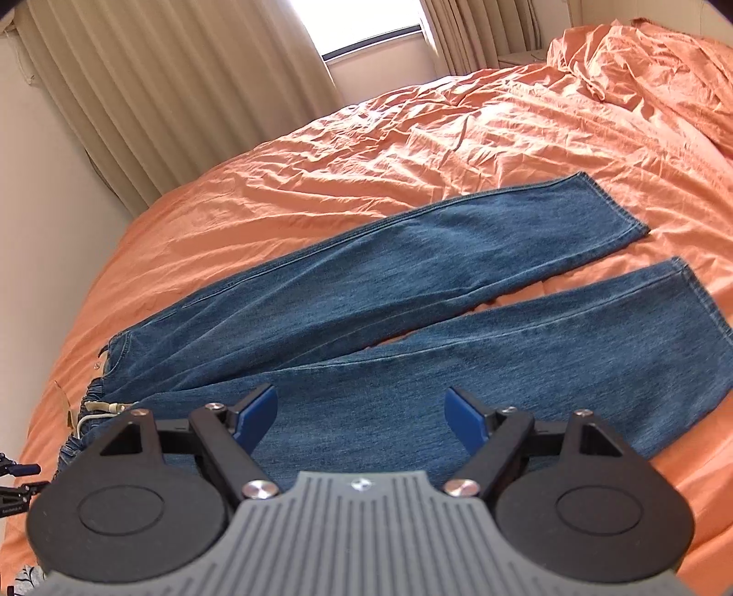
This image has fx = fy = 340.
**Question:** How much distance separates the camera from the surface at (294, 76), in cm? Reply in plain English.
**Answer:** 139.4 cm or so.

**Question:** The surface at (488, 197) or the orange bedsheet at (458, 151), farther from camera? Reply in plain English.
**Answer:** The orange bedsheet at (458, 151) is the more distant one.

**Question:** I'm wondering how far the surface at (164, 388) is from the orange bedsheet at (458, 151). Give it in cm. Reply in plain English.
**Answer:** Estimated: 65.1 cm.

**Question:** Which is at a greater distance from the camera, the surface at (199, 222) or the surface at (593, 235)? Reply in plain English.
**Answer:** The surface at (199, 222) is farther.

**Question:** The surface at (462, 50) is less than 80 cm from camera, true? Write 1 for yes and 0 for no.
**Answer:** 0

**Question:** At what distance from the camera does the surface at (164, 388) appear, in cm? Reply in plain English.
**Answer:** Its depth is about 44.1 cm.

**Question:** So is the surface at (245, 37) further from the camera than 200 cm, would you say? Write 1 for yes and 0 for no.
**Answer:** 0

